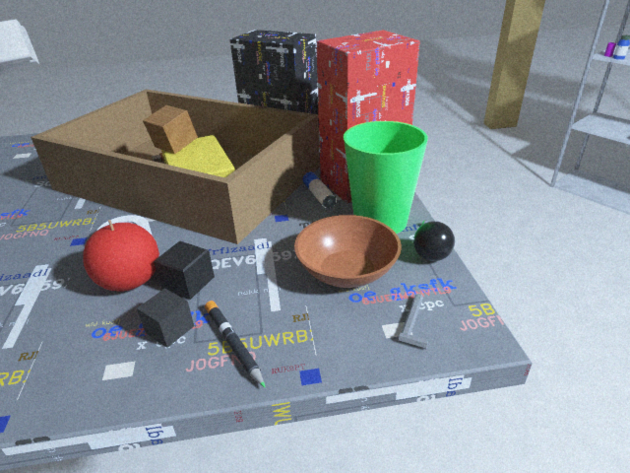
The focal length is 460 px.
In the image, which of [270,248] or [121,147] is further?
[121,147]

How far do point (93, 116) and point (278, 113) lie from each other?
25.7cm

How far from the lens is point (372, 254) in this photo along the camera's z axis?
18.21 inches

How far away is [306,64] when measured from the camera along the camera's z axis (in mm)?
605

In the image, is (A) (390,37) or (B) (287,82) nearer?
(A) (390,37)

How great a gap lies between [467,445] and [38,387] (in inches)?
44.71

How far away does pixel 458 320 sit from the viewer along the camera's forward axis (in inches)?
15.52

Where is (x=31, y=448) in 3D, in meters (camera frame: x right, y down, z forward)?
(-0.199, 0.149, 0.321)

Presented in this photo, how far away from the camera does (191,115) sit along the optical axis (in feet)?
2.257

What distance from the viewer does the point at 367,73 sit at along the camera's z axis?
1.568ft

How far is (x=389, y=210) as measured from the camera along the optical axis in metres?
0.476

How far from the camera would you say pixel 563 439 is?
3.968 feet

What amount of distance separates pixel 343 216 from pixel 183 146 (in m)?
0.252

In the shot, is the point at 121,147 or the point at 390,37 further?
the point at 121,147

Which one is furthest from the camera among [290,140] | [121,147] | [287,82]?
[121,147]

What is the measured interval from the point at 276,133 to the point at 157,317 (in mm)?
344

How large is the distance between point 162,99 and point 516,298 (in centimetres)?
141.5

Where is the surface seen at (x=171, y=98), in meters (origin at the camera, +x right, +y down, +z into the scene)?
(-0.215, -0.207, 0.687)

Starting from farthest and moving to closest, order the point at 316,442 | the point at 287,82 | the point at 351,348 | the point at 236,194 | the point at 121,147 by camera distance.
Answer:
1. the point at 316,442
2. the point at 121,147
3. the point at 287,82
4. the point at 236,194
5. the point at 351,348

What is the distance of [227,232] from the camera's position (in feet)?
1.618

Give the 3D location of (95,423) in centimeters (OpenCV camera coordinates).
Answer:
(-15.6, 13.3, 32.6)

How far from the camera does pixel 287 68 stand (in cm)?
58.6

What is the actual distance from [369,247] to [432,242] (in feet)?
0.212
